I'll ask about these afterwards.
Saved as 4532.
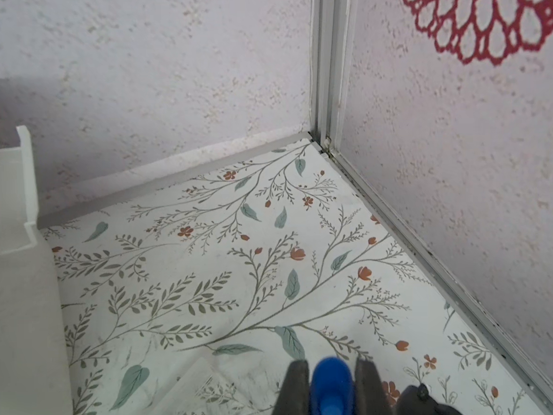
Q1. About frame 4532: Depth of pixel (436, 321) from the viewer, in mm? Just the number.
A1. 288

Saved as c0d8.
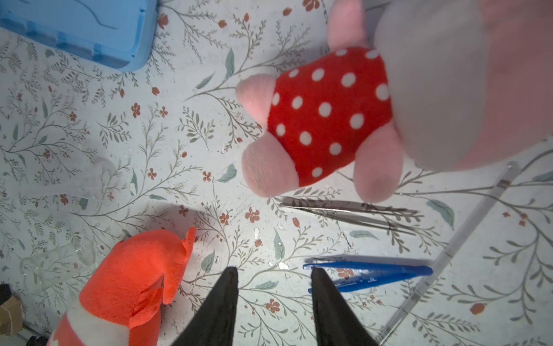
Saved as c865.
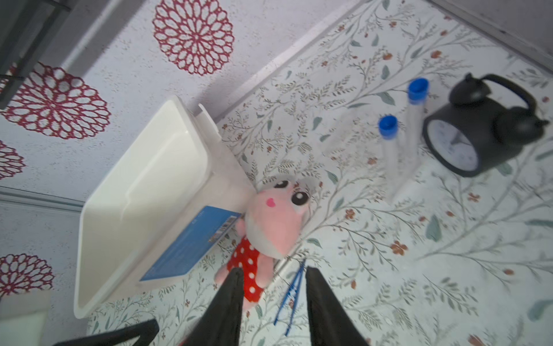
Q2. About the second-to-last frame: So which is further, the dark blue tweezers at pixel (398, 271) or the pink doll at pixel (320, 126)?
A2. dark blue tweezers

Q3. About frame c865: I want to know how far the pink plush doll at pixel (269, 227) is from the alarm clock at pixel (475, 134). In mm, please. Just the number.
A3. 259

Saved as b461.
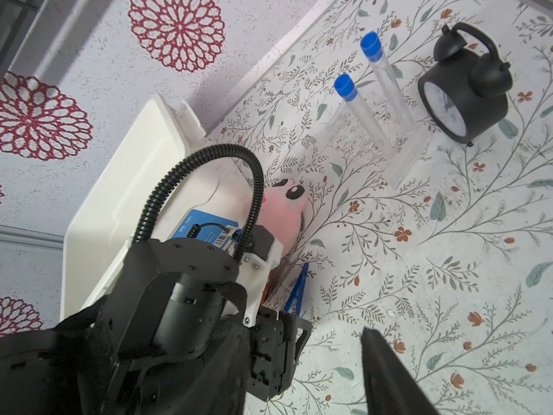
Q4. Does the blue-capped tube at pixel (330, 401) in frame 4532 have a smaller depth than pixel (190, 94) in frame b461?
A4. Yep

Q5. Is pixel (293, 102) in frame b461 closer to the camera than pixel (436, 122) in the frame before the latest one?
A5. Nope

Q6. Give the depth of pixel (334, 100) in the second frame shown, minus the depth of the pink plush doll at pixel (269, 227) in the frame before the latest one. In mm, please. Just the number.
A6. -170

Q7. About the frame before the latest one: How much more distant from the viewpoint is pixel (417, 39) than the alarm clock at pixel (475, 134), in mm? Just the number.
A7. 152

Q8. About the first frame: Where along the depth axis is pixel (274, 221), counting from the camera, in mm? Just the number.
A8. 382

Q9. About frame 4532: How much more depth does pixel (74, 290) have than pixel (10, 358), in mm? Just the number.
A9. 136

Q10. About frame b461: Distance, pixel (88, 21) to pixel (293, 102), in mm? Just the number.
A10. 388

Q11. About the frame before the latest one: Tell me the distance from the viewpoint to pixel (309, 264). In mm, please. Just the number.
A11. 319

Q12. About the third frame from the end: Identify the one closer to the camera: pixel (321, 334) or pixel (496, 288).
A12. pixel (321, 334)

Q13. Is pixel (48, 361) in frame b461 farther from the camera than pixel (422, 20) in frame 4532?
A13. Nope

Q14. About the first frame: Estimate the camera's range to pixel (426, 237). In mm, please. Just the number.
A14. 395

